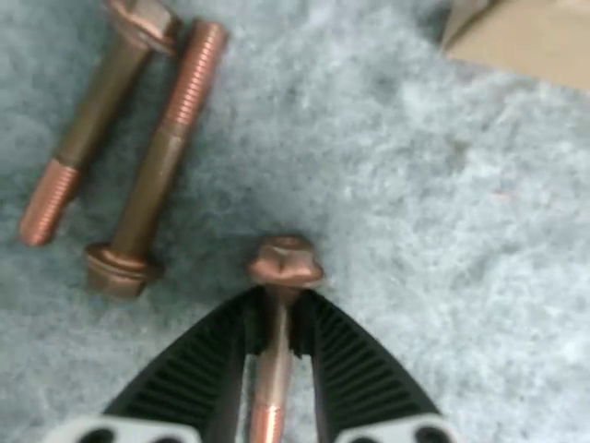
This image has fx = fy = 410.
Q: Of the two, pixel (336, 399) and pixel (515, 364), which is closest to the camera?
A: pixel (336, 399)
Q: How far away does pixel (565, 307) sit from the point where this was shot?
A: roughly 11.2 cm
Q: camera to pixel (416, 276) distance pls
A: roughly 11.3 cm
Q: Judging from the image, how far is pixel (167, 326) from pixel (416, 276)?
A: roughly 7.2 cm
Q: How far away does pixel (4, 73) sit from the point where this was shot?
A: roughly 11.2 cm
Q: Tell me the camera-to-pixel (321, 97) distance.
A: roughly 10.8 cm
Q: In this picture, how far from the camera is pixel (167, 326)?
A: roughly 12.0 cm
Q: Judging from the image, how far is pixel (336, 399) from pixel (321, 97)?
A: roughly 7.2 cm
